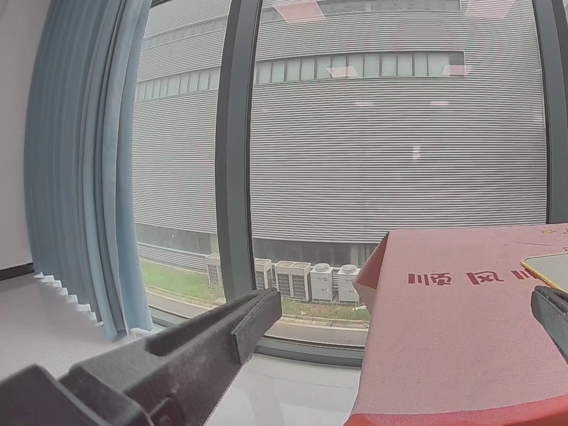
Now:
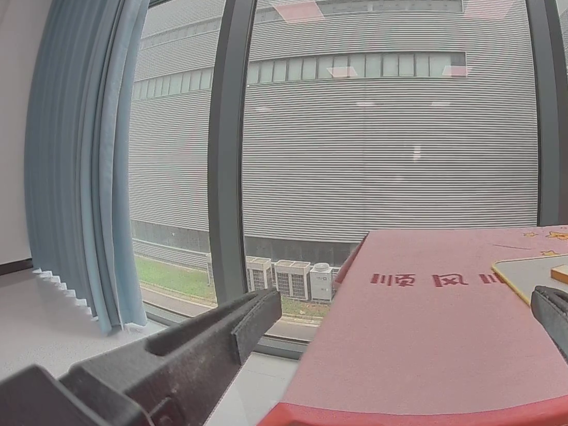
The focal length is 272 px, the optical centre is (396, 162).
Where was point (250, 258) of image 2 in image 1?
[256, 260]
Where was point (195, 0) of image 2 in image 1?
[196, 0]
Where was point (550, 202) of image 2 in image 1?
[559, 199]
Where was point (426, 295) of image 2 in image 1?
[465, 293]
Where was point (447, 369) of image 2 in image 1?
[509, 362]
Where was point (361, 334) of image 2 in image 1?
[414, 335]
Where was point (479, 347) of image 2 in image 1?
[532, 339]
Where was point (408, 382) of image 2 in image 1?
[476, 378]
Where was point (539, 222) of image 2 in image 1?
[549, 219]
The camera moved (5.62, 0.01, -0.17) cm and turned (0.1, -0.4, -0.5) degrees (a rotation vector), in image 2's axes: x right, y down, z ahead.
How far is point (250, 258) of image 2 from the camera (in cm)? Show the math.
Same point in image 1: (256, 260)
Lens distortion: too large to triangulate
Depth ≈ 118.0 cm
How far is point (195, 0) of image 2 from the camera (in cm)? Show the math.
Same point in image 1: (196, 0)
Lens distortion: too large to triangulate
Depth ≈ 116.0 cm
